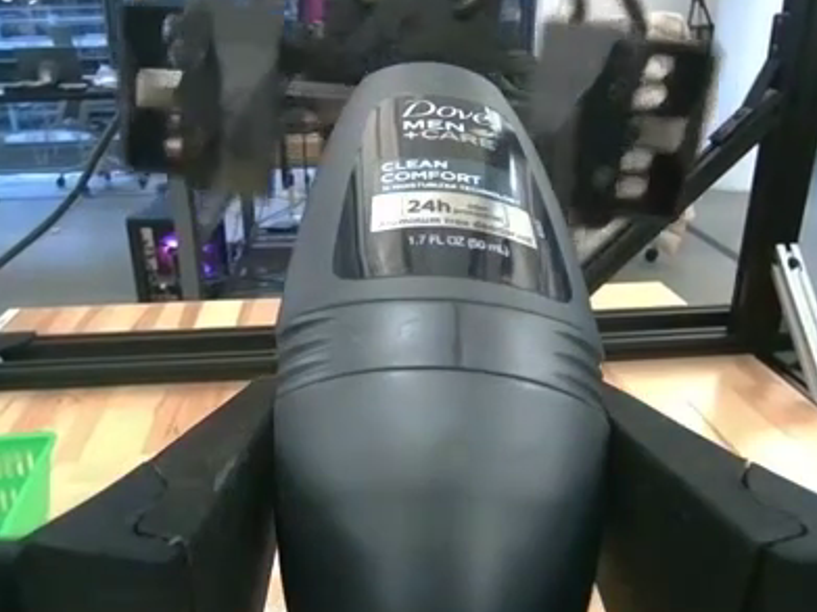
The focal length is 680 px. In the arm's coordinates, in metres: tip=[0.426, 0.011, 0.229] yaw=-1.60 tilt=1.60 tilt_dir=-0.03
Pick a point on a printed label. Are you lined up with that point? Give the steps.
Printed label: pixel (444, 189)
Going straight down, the gripper lands at: (434, 406)
Offset right in the image: about 0.001 m
Offset up in the image: about -0.002 m
Image right, in the arm's axes = (cos(yaw), sin(yaw)) = (cos(-1.60), sin(-1.60)) = (-0.029, -1.000)
Image up, in the arm's axes = (-sin(yaw), cos(yaw)) = (1.000, -0.029)
Move = offset right * image right + offset up * image up = 0.001 * (-0.029, -1.000) + (-0.002) * (1.000, -0.029) = (-0.002, -0.001) m
New position = tip + move = (0.426, 0.011) + (-0.002, -0.001) = (0.424, 0.010) m
Distance to move = sqrt((-0.002)^2 + (-0.001)^2) = 0.002 m
Lined up (within 0.02 m)? 0.002 < 0.02, so yes
